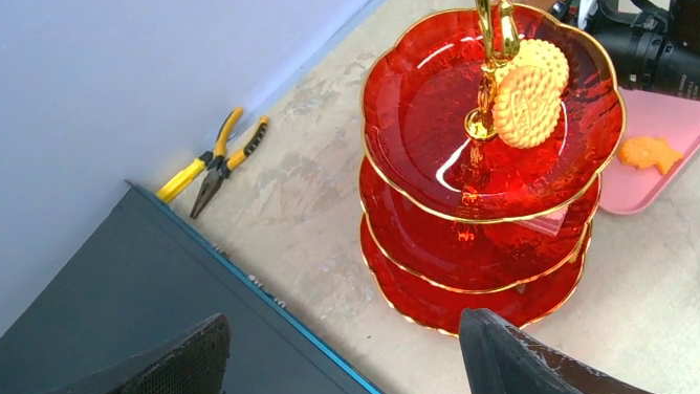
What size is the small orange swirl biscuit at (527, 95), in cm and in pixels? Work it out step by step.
Actual span ≈ 4.7 cm
Edges: (527, 66), (527, 148)
Span in pixels = 148 - 66 = 82 px
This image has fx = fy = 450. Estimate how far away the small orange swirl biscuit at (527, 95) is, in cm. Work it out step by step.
Distance = focal length * actual span / span in pixels = 450 * 4.7 / 82 = 25.8 cm
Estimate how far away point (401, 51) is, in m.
0.292
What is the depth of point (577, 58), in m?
0.278
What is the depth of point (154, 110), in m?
0.541
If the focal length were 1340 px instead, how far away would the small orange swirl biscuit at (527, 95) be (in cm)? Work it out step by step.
Distance = focal length * actual span / span in pixels = 1340 * 4.7 / 82 = 76.8 cm
